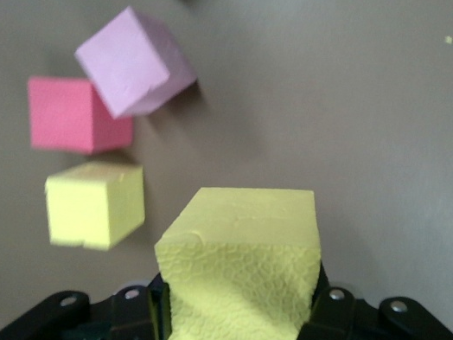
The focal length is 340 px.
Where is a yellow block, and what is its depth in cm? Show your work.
Location: (238, 256)
Edges: (160, 269), (319, 269)
Size in the image = 319 - 160 = 159 px
Physical size: about 5.7 cm
Depth = focal length * physical size / size in the image = 340 * 5.7 / 159 = 12.2 cm
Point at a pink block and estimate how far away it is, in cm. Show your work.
Location: (71, 118)
Edges: (77, 151), (81, 78)
Size in the image = sqrt((81 - 77)^2 + (151 - 78)^2) = 73 px
Physical size: about 6.1 cm
Depth = focal length * physical size / size in the image = 340 * 6.1 / 73 = 28.4 cm
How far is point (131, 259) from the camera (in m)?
0.36
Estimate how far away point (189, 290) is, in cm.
12.1
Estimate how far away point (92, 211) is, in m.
0.29
